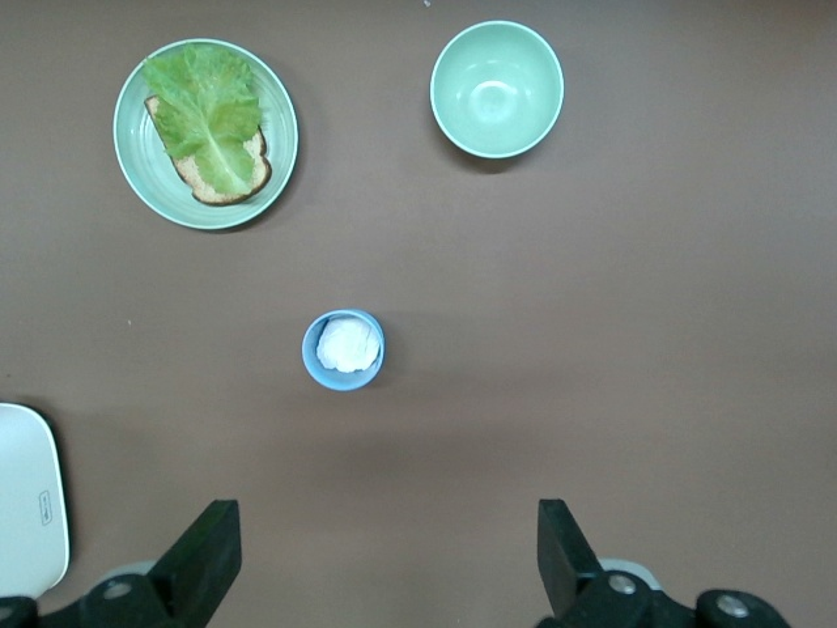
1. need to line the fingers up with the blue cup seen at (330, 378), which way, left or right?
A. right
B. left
B
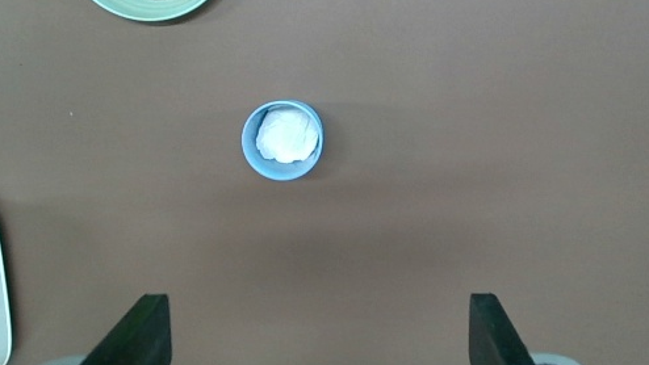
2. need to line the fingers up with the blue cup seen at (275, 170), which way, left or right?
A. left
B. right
A
